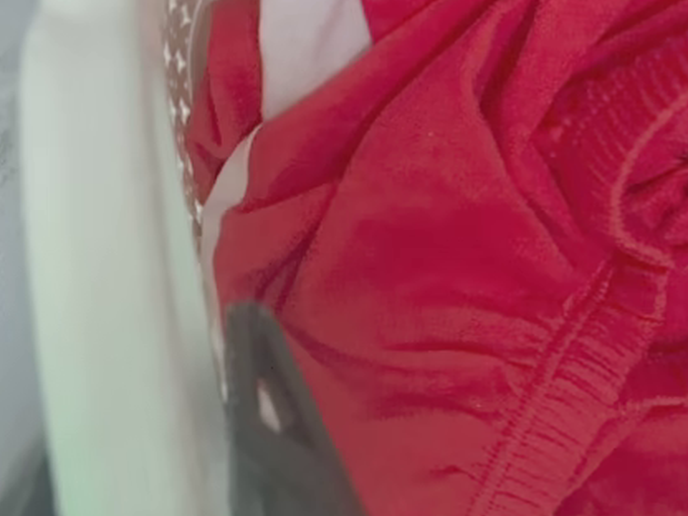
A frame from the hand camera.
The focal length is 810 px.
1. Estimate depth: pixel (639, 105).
~0.209 m
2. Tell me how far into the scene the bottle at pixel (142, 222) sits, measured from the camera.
no bottle in view
